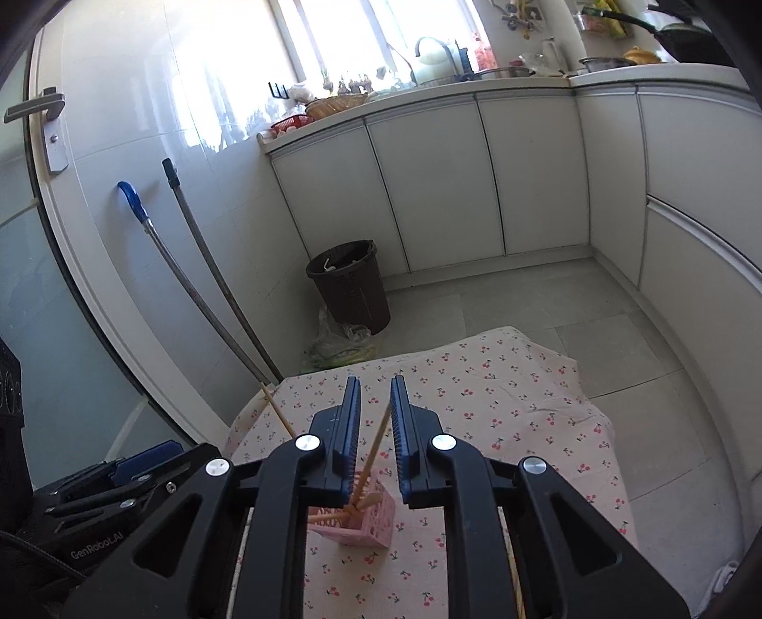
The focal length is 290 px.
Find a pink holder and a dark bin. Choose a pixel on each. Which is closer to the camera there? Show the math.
Pink holder: pixel (371, 532), depth ≈ 23.1 cm
Dark bin: pixel (350, 289), depth ≈ 96.7 cm
Depths: 23.1 < 96.7
Closer to the camera: pink holder
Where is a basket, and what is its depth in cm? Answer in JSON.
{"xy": [321, 108], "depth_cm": 94.5}
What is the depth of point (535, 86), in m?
0.684
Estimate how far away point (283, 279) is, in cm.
103.3
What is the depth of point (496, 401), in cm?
39.5
